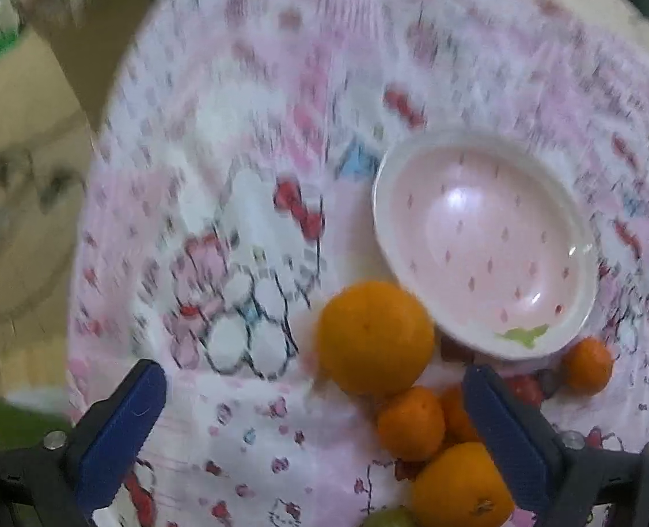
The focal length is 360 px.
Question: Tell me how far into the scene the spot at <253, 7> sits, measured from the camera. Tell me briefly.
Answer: Its depth is about 12.4 inches.

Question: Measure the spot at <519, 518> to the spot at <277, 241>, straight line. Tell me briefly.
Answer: It's about 9.6 inches.

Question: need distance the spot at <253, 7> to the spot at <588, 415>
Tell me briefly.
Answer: About 19.8 inches apart.

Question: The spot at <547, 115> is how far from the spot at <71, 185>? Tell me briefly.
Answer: Around 42.6 inches.

